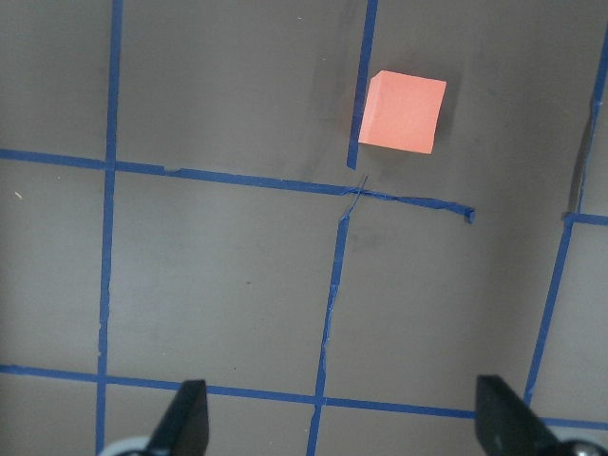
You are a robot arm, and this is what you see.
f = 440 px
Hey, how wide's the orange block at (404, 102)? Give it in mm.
66

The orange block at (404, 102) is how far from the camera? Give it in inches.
15

